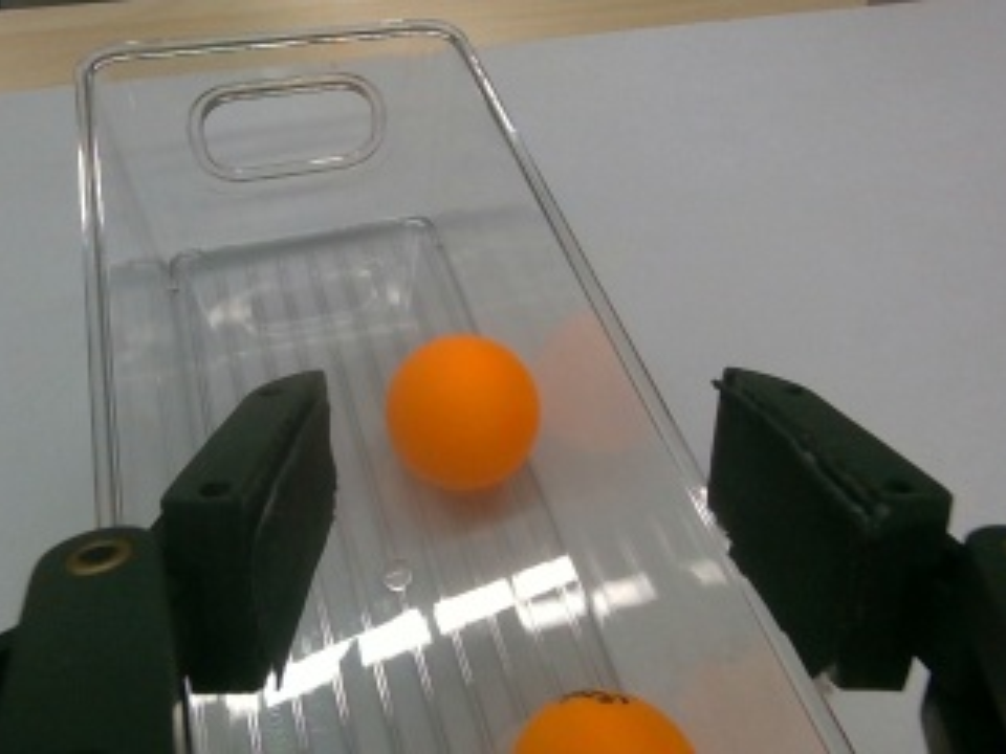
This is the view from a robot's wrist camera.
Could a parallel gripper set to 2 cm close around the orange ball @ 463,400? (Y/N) N
